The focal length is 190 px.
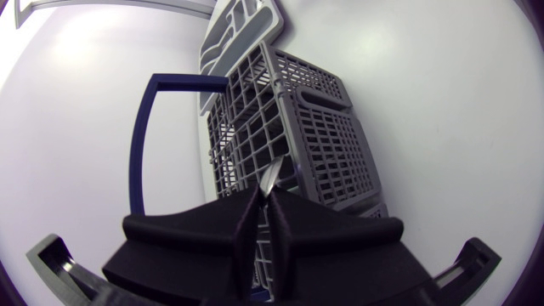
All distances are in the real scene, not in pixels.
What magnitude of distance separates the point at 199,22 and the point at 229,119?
1.266 m

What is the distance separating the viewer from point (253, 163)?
0.157 m

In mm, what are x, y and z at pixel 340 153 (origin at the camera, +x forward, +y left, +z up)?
(149, -62, -12)

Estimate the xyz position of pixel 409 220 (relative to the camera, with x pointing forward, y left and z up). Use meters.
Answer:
(0.139, -0.145, -0.082)

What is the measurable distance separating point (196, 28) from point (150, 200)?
1.059m

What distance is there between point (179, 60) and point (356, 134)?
3.129ft

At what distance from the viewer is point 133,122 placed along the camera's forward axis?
615mm

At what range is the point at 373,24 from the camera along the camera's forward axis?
17.6cm

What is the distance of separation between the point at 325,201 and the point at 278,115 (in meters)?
0.066

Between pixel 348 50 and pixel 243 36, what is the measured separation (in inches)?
10.39

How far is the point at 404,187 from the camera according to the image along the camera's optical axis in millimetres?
150

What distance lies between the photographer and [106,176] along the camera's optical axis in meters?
0.479

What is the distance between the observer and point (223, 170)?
0.689 feet

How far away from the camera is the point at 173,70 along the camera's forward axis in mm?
824

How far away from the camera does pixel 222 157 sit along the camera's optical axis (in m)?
0.214

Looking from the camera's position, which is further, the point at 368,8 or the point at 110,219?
the point at 110,219

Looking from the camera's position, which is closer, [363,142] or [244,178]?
[244,178]

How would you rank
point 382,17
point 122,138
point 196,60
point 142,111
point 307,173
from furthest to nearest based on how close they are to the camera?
1. point 196,60
2. point 122,138
3. point 382,17
4. point 142,111
5. point 307,173

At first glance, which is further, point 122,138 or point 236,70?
point 122,138

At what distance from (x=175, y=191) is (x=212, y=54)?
1.583 feet

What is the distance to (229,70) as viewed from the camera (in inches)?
19.11

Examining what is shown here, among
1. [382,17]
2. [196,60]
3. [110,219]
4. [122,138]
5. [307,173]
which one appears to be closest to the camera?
[307,173]

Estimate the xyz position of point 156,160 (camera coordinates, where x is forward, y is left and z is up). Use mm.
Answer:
(614, 385, -78)
